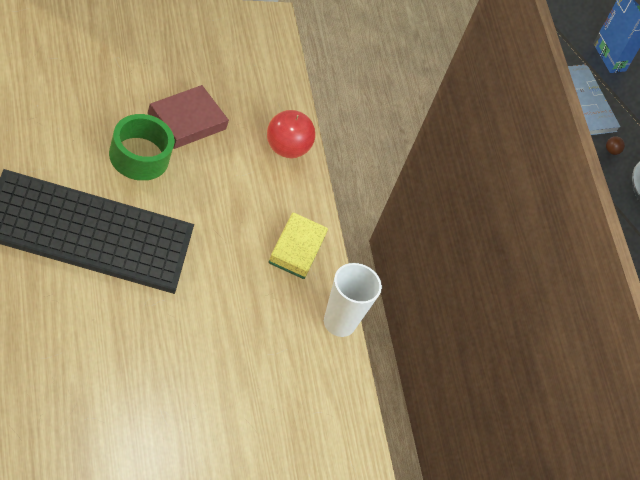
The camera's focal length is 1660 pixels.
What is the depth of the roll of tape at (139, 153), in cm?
264.1
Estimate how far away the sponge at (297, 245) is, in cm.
257.3
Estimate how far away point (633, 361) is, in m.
2.430
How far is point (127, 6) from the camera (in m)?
2.800
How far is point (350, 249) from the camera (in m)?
3.552
